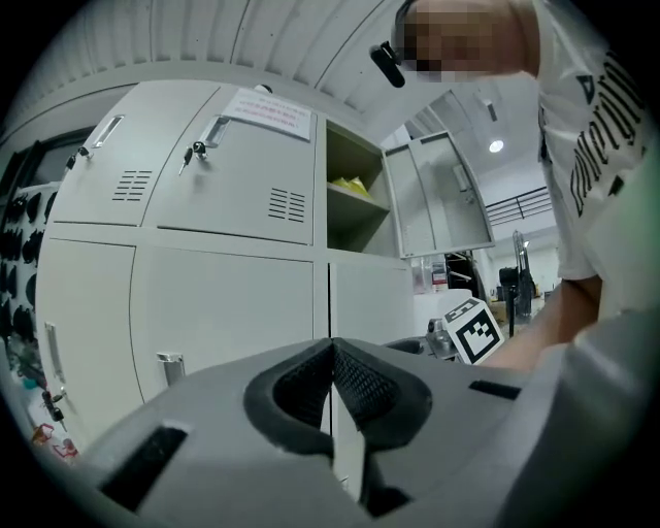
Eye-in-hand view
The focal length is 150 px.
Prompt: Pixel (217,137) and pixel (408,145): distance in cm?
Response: 58.0

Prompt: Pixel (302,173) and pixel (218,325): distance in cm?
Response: 32.0

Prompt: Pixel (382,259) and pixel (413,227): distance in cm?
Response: 15.7

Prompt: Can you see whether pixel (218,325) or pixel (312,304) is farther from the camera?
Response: pixel (312,304)

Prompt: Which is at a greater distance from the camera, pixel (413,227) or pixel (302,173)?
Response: pixel (413,227)

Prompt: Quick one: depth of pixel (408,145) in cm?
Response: 44.6

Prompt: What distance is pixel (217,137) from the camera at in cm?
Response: 21.6

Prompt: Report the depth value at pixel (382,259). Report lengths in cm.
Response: 37.8

